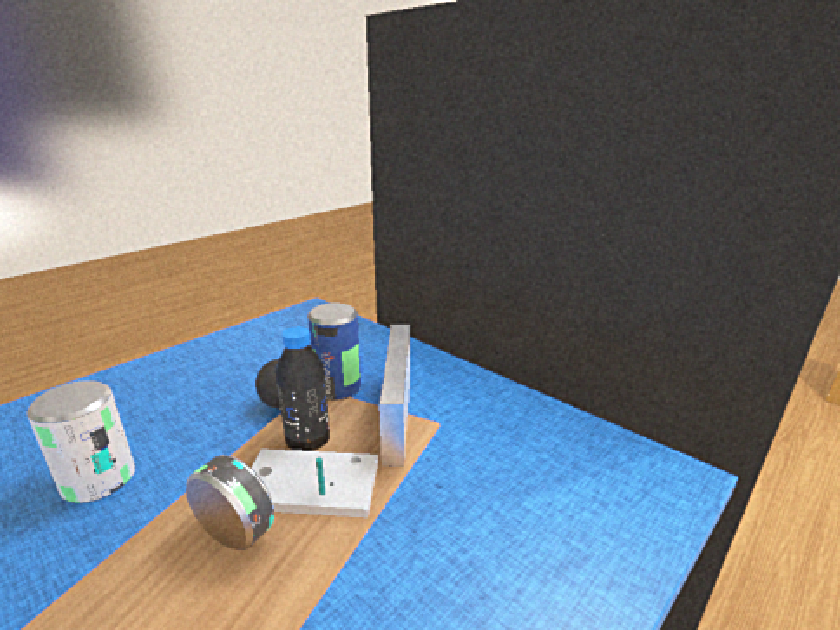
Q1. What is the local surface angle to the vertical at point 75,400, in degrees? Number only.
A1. 90

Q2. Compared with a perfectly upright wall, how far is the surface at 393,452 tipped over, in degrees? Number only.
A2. 0

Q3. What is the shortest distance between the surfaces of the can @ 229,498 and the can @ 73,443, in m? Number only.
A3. 0.11

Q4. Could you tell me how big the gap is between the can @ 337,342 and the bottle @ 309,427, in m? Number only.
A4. 0.05

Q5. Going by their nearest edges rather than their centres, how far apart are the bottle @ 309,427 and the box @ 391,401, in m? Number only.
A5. 0.07

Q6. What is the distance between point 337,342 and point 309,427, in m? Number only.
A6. 0.12

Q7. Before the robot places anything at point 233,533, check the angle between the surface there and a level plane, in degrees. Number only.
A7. 90

